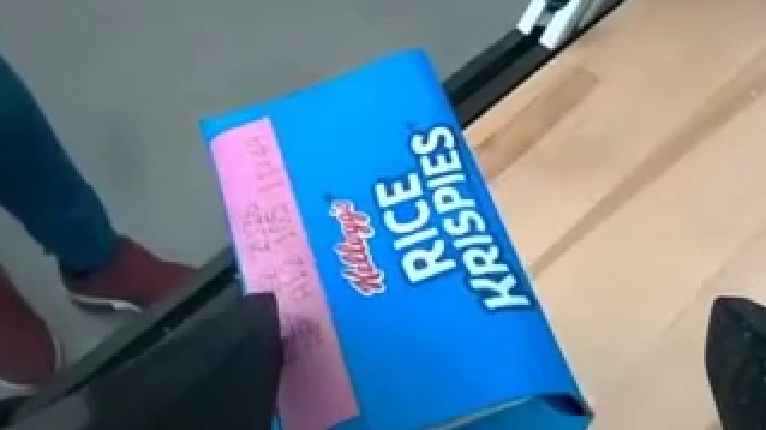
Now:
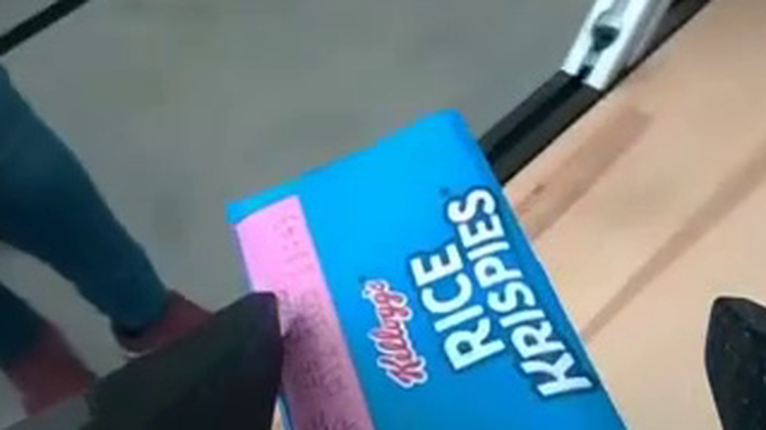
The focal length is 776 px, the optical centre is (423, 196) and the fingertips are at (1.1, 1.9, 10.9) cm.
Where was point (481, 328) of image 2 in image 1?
[436, 248]
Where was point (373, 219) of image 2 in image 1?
[342, 145]
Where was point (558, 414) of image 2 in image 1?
[498, 325]
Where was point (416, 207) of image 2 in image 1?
[382, 137]
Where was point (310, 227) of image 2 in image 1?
[282, 147]
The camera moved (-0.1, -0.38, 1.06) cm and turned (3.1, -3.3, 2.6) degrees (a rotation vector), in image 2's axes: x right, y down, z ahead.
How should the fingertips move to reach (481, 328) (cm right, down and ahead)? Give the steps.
Same point in image 1: (436, 248)
Lens distortion: small
With the camera's turn undone = (436, 248) rotated by (-3.1, 3.3, -2.6) degrees = (484, 289)
Shift in y = 289 - 328 = -39 px
Pixels from centre = 289 - 196 = 93 px
Depth = (focal length * move down - pixels from centre * move ahead) / shift = (776 * (-0.38) - 93 * 1.06) / (-39) = (-294.88 - 98.58) / (-39) = -393.46 / (-39) = 10.1 cm
Right of the camera = (x - centre x) * depth / focal length = (481 - 423) * 10.1 / 776 = 0.8 cm
Down from the camera = (y - centre y) * depth / focal length = (328 - 196) * 10.1 / 776 = 1.7 cm
From the fingertips = (right, down, depth) - fingertips = (0.8, 1.7, 10.1) - (1.1, 1.9, 10.9) = (-0.3, -0.2, -0.8) cm
Is that point where the fingertips would close? yes
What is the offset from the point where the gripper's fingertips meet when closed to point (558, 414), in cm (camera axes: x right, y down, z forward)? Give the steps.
Same point in image 1: (498, 325)
Lens distortion: small
With the camera's turn undone = (498, 325) rotated by (-3.1, 3.3, -2.6) degrees = (551, 365)
Shift in y = 365 - 414 = -49 px
Pixels from centre = 365 - 196 = 169 px
Depth = (focal length * move down - pixels from centre * move ahead) / shift = (776 * (-0.38) - 169 * 1.06) / (-49) = (-294.88 - 179.14) / (-49) = -474.02 / (-49) = 9.7 cm
Right of the camera = (x - centre x) * depth / focal length = (558 - 423) * 9.7 / 776 = 1.7 cm
Down from the camera = (y - centre y) * depth / focal length = (414 - 196) * 9.7 / 776 = 2.7 cm
From the fingertips = (right, down, depth) - fingertips = (1.7, 2.7, 9.7) - (1.1, 1.9, 10.9) = (0.6, 0.8, -1.2) cm
Is that point where the fingertips would close? yes
